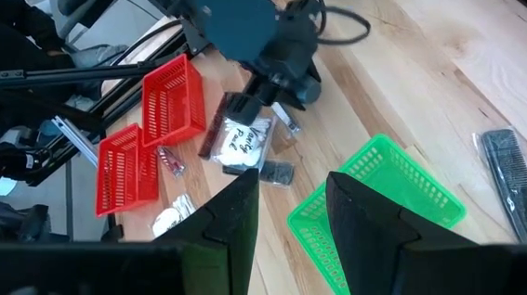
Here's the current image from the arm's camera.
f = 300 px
Projected onto the approach axis, the distance from the fingertips to the black comb comes to 0.173 m.
